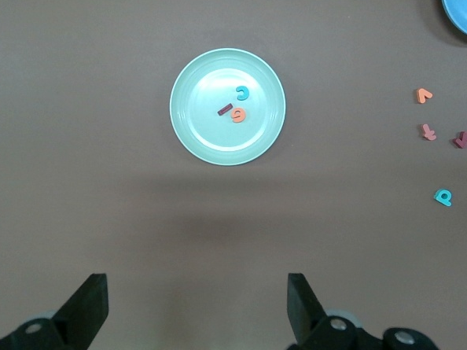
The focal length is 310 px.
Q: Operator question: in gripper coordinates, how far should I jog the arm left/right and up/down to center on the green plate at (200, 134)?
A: Left 2.1 centimeters / up 8.3 centimeters.
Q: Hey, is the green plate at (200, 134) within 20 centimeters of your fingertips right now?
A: No.
